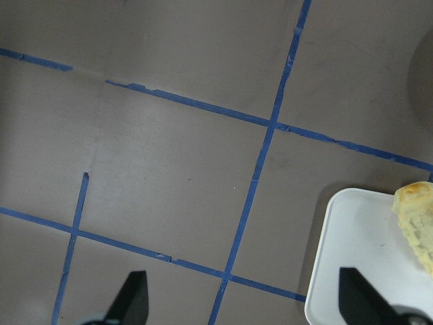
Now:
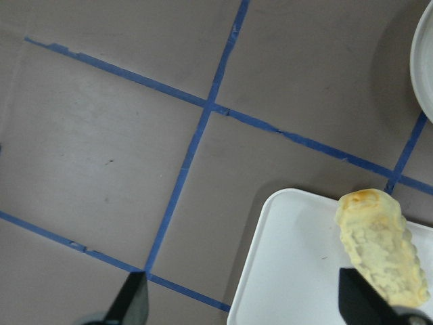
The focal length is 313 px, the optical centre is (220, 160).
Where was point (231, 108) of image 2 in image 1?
[292, 125]
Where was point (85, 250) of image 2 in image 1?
[171, 260]
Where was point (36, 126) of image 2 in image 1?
[120, 155]
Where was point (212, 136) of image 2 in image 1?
[276, 150]
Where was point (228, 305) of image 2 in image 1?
[302, 295]
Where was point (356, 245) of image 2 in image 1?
[414, 230]
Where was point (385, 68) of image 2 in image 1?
[419, 79]
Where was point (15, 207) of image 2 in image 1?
[104, 229]
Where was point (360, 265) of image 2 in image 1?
[418, 246]
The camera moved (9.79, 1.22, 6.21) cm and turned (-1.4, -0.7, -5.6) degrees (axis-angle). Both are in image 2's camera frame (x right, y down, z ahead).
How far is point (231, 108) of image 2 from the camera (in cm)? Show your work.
In image 1: (292, 125)
Lens distortion: small
Without the rotation = (292, 125) rotated by (1.4, 0.7, 5.6) degrees = (300, 125)
Shift in x = 300 - 231 = 69 px
Pixels from centre = 300 - 220 = 80 px
Depth = (focal length · move right - pixels from centre · move ahead) / shift = (313 · 9.79 - 80 · 6.21) / 69 = (3064.27 - 496.8) / 69 = 2567.47 / 69 = 37.2 cm
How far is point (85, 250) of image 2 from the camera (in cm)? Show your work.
In image 1: (171, 260)
Lens distortion: small
Without the rotation = (171, 260) rotated by (1.4, 0.7, 5.6) degrees = (166, 246)
Shift in x = 166 - 85 = 81 px
Pixels from centre = 166 - 220 = -54 px
Depth = (focal length · move right - pixels from centre · move ahead) / shift = (313 · 9.79 - (-54) · 6.21) / 81 = (3064.27 - (-335.34)) / 81 = 3399.61 / 81 = 42.0 cm
